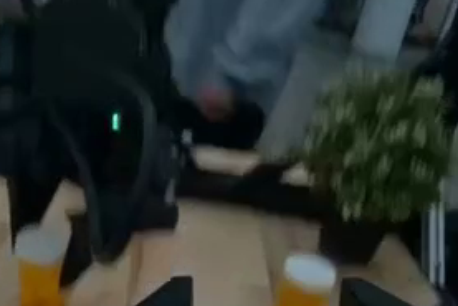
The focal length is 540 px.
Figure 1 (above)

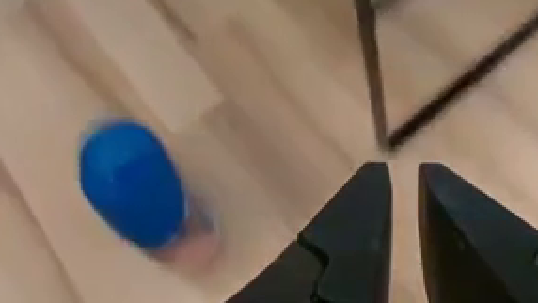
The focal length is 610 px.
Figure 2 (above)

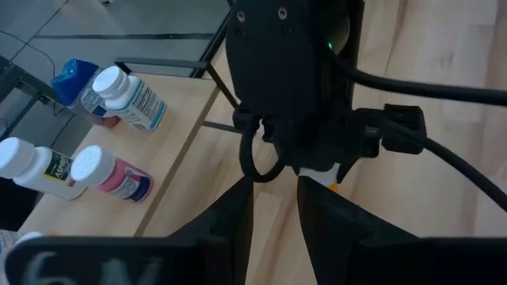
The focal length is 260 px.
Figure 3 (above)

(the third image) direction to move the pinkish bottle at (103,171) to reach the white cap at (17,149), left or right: left
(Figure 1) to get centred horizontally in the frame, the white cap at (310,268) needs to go left.
